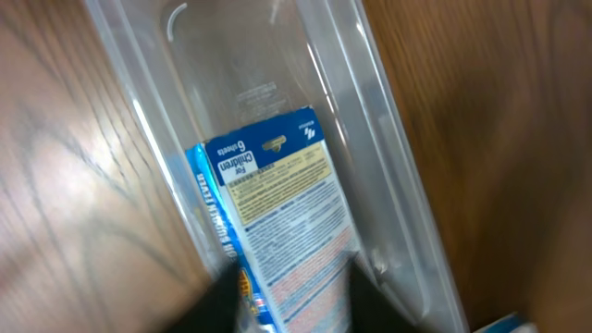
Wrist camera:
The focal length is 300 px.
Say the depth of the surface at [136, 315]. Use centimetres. 26.7cm.
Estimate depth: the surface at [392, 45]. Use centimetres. 26.4cm.
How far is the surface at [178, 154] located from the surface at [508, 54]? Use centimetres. 31.3cm.
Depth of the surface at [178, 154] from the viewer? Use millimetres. 255mm.
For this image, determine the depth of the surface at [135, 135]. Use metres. 0.249m.
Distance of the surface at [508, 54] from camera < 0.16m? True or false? False.
